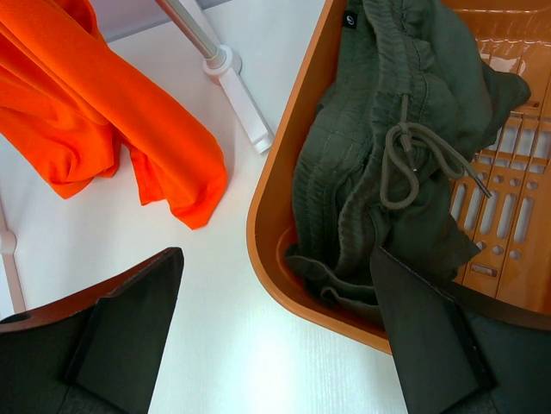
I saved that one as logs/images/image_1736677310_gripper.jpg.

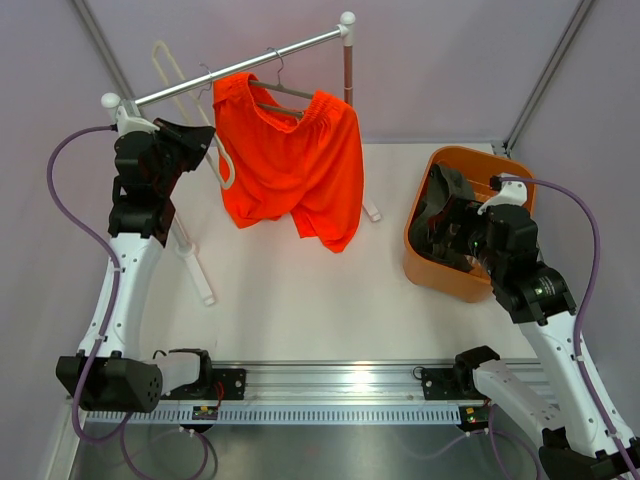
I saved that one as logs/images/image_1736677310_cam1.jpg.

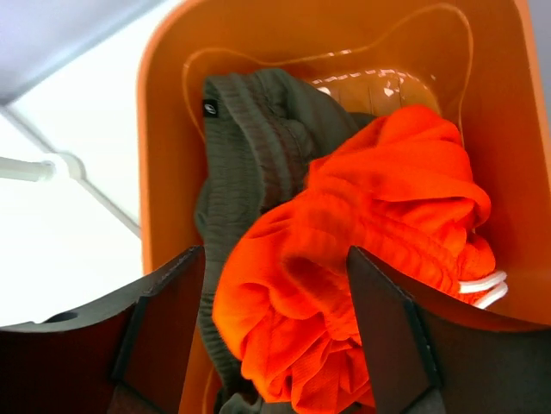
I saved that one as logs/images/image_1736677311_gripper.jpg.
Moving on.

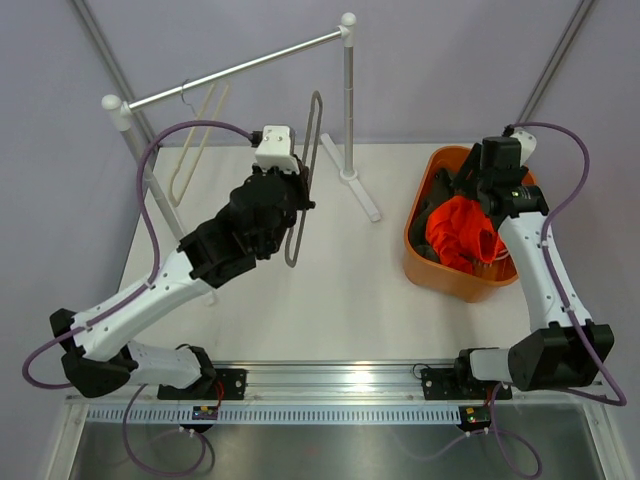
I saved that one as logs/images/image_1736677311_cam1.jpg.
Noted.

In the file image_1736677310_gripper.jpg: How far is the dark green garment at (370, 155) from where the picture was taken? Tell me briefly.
Depth: 26.2 centimeters.

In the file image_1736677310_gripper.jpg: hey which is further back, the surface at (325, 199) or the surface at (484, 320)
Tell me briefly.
It's the surface at (325, 199).

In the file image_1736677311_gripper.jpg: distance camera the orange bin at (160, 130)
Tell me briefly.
Around 26.9 centimeters.

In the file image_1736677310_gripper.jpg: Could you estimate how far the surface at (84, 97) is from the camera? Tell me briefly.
It's roughly 29.0 centimeters from the lens.

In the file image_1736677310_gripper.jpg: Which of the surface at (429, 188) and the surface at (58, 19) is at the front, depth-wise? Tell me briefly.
That's the surface at (58, 19).

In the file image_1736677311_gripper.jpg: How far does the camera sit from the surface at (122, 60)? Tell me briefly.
The surface at (122, 60) sits about 45.7 centimeters away.

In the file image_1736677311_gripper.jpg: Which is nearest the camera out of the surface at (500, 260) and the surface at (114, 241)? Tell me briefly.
The surface at (500, 260) is nearer.

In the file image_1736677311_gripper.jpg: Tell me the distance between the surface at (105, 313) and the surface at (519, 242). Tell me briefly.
Estimated: 26.9 centimeters.

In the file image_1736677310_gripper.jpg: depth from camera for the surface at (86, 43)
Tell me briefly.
26.6 centimeters from the camera.

